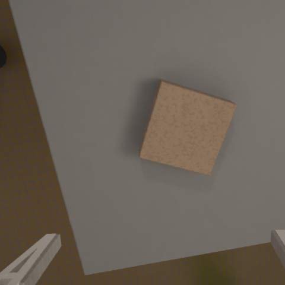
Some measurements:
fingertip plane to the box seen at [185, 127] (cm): 20
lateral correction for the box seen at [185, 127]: right
